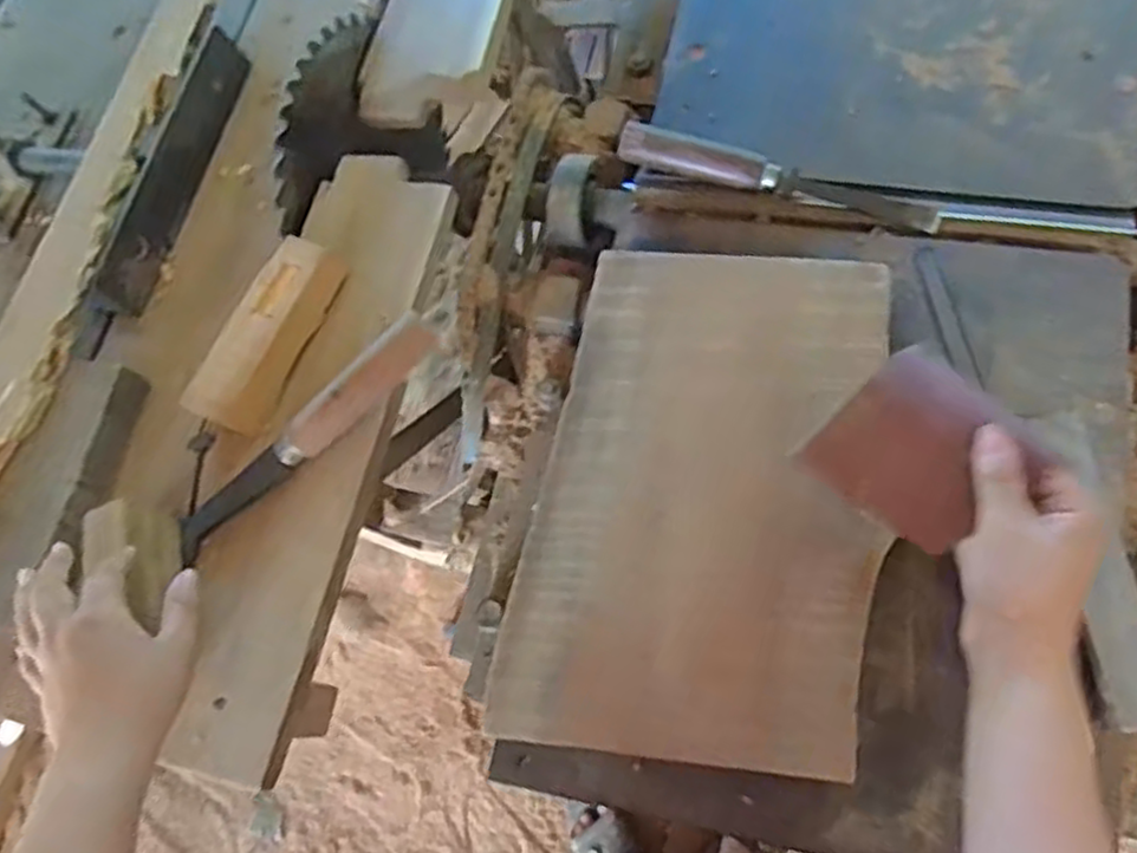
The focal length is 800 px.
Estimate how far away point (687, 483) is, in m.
0.543
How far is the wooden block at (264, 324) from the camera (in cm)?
59.7
